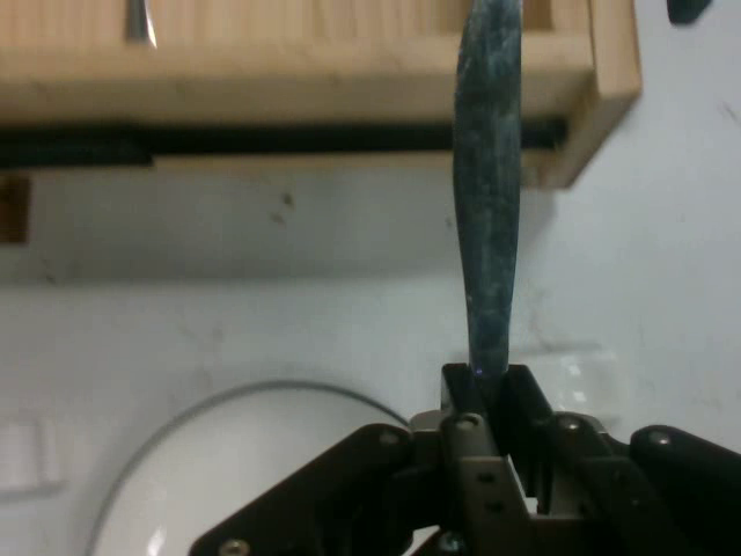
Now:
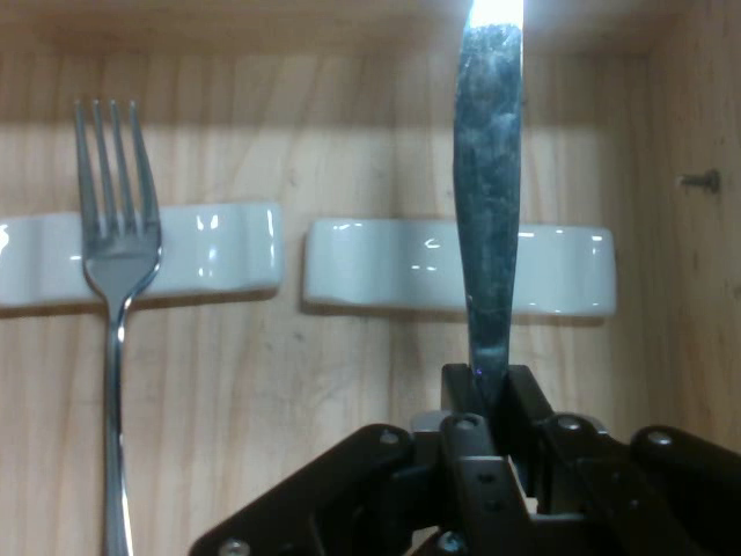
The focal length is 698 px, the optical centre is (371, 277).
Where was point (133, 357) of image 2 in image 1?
out of view
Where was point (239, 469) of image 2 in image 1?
out of view
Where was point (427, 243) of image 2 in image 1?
out of view
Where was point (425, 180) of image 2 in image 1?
out of view
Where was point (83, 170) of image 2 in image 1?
out of view
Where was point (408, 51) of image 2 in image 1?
out of view
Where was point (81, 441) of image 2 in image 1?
out of view
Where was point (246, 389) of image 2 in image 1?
out of view
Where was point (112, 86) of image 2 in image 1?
out of view
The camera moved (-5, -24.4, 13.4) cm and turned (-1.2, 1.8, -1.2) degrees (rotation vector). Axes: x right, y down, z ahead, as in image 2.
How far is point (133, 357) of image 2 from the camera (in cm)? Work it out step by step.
Match in image 1: out of view, so can't triangulate
Estimated depth ≈ 25.1 cm
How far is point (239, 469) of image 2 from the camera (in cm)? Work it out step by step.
Match in image 1: out of view, so can't triangulate
Estimated depth ≈ 24.4 cm
